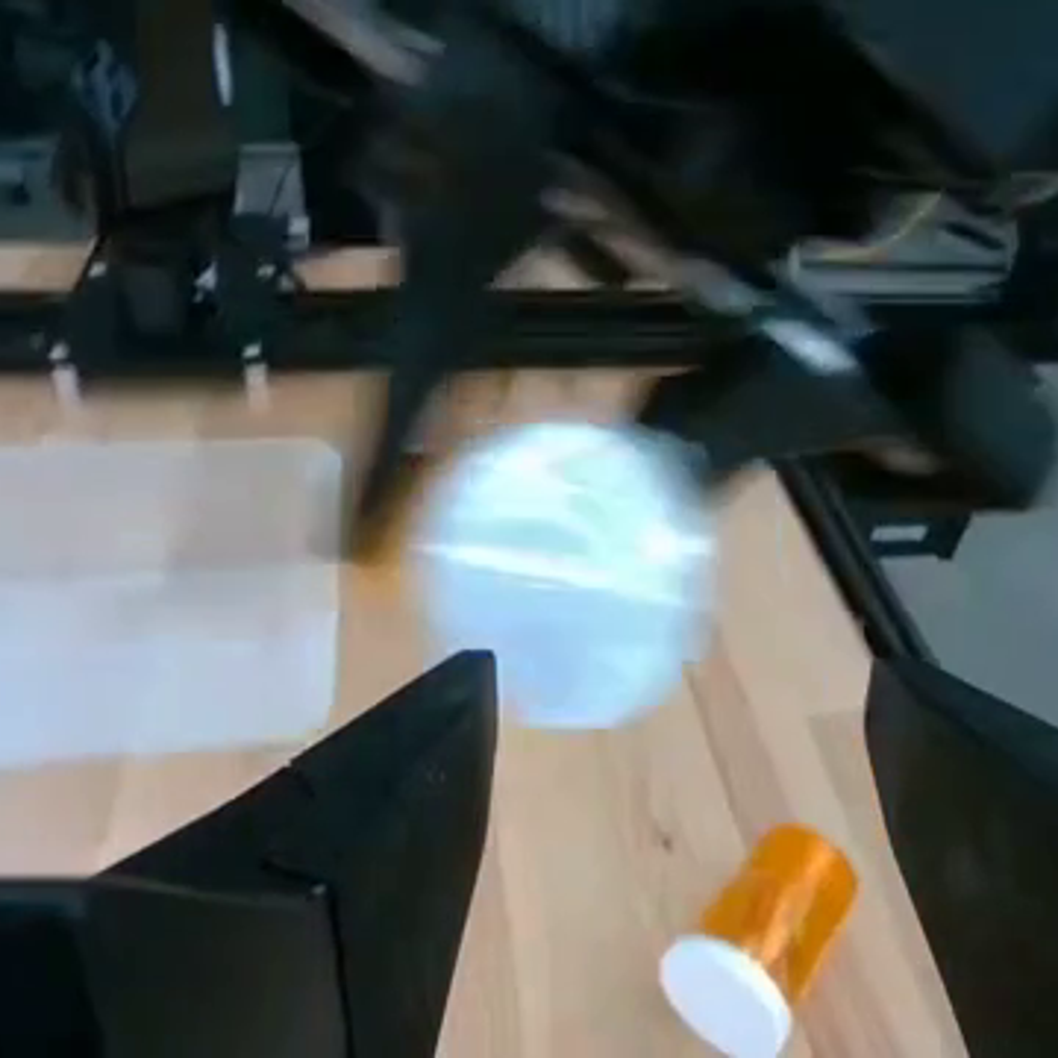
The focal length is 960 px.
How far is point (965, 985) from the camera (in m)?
0.08
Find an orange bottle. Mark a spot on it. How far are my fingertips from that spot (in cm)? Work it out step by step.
Where the fingertips would meet: at (684, 705), depth ≈ 11.0 cm
Orange bottle: at (742, 965), depth ≈ 28.9 cm
Forward = object depth - fingertip depth = 28.9 - 11.0 = 17.9 cm
Right of the fingertips ≈ 3.4 cm
Down from the fingertips ≈ 11.1 cm
Distance = sqrt(forward^2 + right^2 + down^2) = sqrt(17.9^2 + 3.4^2 + 11.1^2) = 21.3 cm
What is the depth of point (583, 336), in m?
0.64
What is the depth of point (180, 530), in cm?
43.9
